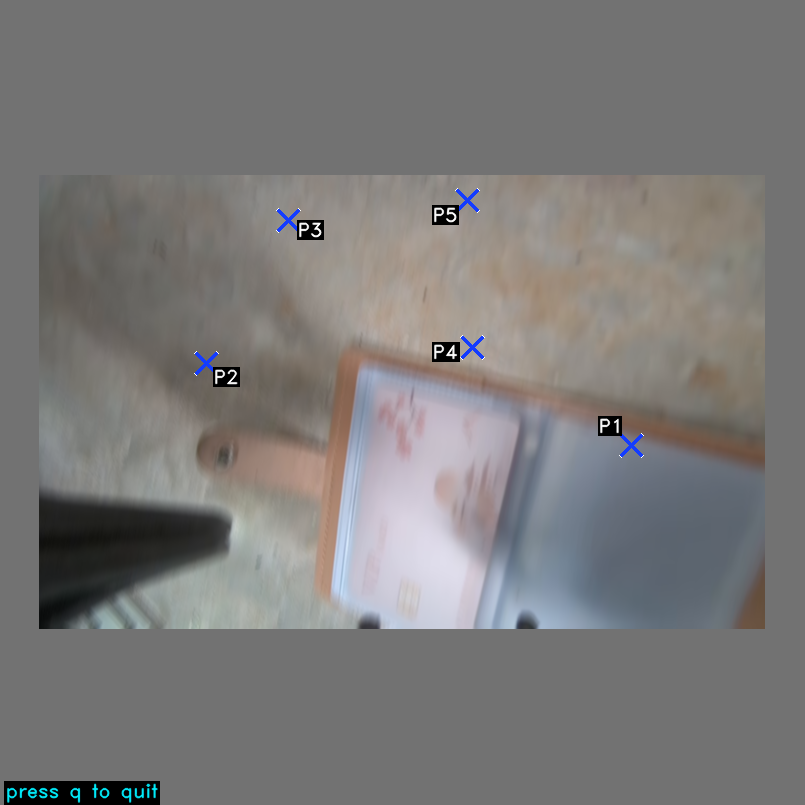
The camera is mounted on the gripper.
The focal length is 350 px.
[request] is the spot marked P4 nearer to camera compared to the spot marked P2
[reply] Yes.
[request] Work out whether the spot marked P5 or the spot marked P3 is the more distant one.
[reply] The spot marked P3.
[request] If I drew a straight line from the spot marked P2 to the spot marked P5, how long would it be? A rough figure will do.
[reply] ~0.14m.
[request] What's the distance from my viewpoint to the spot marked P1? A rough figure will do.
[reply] ~0.10m.
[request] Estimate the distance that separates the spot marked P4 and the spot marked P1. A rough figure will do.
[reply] ~0.06m.
